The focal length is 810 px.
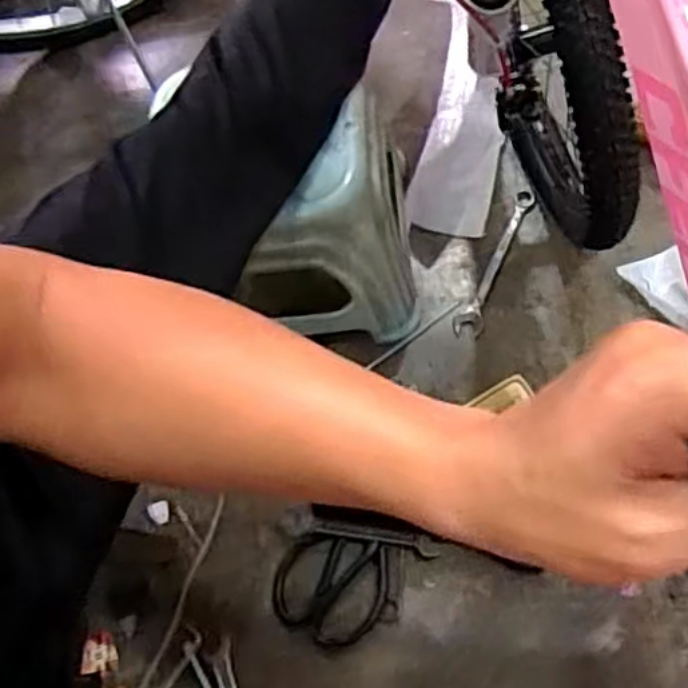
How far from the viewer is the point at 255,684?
0.84m

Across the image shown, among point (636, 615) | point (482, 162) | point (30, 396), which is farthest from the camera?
point (482, 162)

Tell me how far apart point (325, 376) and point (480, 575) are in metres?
0.55

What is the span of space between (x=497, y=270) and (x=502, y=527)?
721mm

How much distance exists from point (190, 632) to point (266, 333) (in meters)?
0.58

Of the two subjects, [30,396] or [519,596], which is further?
[519,596]

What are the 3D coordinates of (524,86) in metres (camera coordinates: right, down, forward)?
(0.171, -0.245, 0.733)

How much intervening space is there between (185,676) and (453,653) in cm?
25.8

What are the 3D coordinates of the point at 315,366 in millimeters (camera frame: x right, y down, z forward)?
(-10, 9, 352)

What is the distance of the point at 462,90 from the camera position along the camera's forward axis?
0.98 metres

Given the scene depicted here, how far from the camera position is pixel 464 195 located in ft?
3.36

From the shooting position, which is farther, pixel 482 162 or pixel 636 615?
pixel 482 162

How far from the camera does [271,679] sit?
0.84 m

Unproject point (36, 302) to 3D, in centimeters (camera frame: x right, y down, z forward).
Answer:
(-12.2, -1.9, 36.0)

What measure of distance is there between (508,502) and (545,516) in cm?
1.5

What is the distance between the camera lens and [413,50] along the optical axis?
113.6 centimetres

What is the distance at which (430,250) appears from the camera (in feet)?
3.21

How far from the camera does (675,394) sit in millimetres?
233

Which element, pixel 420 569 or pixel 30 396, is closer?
pixel 30 396

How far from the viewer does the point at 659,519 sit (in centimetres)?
24.0

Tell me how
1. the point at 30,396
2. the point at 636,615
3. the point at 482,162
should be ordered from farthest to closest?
the point at 482,162
the point at 636,615
the point at 30,396

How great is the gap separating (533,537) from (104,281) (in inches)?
8.83

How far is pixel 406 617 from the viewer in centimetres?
83.0
